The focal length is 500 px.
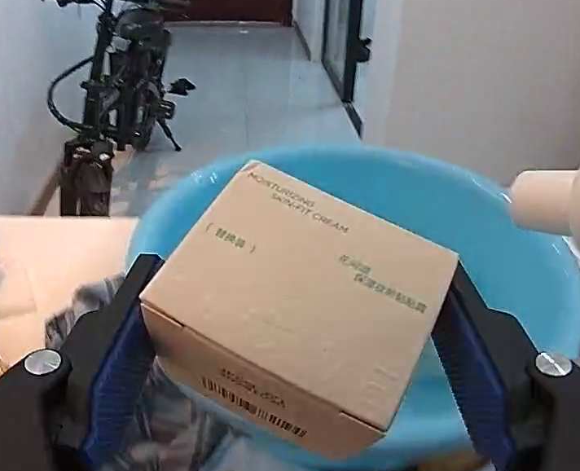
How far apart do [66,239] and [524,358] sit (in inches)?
19.75

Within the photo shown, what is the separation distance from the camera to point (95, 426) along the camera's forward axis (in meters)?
0.07

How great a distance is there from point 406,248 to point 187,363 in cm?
4.9

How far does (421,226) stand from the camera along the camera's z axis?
43.3 centimetres

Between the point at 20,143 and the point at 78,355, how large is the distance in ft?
5.55

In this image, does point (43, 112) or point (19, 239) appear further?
point (43, 112)

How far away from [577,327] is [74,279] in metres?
0.42

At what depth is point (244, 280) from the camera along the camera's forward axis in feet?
0.30

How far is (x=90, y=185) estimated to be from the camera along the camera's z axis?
128.6cm

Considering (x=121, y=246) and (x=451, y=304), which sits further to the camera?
(x=121, y=246)

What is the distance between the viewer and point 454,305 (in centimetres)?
9.8

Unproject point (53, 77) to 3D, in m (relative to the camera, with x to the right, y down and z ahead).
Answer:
(-0.944, -0.587, 1.749)

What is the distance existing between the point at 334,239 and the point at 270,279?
0.051ft

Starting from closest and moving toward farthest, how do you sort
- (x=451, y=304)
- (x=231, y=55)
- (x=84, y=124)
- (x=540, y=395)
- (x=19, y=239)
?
1. (x=540, y=395)
2. (x=451, y=304)
3. (x=19, y=239)
4. (x=84, y=124)
5. (x=231, y=55)

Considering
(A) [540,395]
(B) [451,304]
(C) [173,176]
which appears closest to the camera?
(A) [540,395]

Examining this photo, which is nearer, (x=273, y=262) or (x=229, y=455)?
(x=273, y=262)

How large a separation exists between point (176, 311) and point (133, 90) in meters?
1.78

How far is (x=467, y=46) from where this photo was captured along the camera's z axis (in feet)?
4.85

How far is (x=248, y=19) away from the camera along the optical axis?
3778mm

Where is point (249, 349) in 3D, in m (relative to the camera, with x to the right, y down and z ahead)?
(-0.007, 0.020, 0.084)

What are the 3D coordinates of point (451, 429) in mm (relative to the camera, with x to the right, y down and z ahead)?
(72, 91, 209)

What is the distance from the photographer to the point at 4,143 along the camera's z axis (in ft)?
4.49

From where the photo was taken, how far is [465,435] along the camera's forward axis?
8.16 inches
